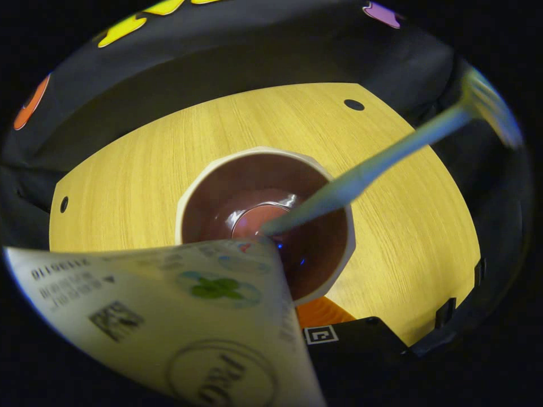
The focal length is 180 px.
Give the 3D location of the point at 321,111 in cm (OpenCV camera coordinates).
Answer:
(13.8, -29.1, 42.8)

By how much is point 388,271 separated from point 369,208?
0.160m

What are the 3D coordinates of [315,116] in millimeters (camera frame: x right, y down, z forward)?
(116, -263, 419)

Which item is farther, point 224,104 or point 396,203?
point 224,104

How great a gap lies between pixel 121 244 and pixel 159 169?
23.4cm

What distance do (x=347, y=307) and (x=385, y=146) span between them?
1.449 feet

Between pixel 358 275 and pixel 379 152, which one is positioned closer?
pixel 358 275

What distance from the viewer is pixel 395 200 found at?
1.130 ft

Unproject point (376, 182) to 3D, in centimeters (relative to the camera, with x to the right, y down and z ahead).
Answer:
(23.6, -5.5, 35.7)

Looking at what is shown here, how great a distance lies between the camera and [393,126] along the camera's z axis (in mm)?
414

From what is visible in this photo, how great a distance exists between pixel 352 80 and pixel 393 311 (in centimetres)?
83.3

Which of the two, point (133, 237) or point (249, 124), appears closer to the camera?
point (133, 237)

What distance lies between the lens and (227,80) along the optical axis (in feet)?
1.371

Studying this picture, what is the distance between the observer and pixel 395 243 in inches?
12.50

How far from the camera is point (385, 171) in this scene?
0.351 meters

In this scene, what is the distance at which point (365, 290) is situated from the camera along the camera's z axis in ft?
0.944

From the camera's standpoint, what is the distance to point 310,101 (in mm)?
444

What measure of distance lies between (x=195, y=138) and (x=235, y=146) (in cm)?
11.2

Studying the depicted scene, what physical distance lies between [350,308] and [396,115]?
66.5 cm

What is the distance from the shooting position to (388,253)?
31.2cm

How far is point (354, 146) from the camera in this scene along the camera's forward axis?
386mm
